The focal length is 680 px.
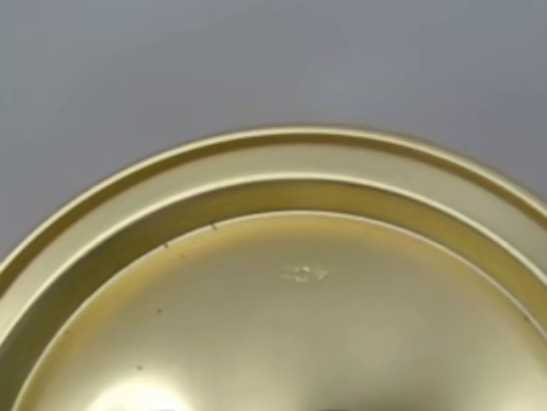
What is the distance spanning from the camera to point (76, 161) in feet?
0.89

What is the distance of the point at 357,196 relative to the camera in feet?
0.48

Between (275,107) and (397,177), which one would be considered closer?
(397,177)

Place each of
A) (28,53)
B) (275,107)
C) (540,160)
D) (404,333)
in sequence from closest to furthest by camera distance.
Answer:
(404,333) → (28,53) → (275,107) → (540,160)

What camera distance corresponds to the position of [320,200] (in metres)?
0.15

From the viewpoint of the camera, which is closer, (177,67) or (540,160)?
(177,67)

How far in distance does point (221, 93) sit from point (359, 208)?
0.10 meters

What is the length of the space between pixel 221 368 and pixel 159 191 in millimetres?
41

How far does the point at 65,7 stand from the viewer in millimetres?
203

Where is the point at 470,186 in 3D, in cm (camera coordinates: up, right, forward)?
(0.4, 4.1, 13.9)

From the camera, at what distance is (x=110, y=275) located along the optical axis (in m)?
0.15

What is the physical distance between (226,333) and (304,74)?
0.11m

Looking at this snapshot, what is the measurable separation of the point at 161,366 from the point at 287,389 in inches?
1.11

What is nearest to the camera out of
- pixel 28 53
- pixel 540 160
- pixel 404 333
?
pixel 404 333

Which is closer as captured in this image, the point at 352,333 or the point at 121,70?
the point at 352,333

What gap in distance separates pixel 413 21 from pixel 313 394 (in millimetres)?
125

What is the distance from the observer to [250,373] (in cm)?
14.4

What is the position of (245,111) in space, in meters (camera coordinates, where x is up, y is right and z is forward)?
(0.033, -0.010, 0.249)

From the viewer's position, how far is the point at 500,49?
0.22 meters

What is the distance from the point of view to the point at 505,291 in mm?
138

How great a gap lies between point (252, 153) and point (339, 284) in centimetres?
3.4

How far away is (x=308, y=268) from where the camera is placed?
149 mm

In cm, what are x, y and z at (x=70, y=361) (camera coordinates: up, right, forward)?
(-3.5, -4.5, 15.1)
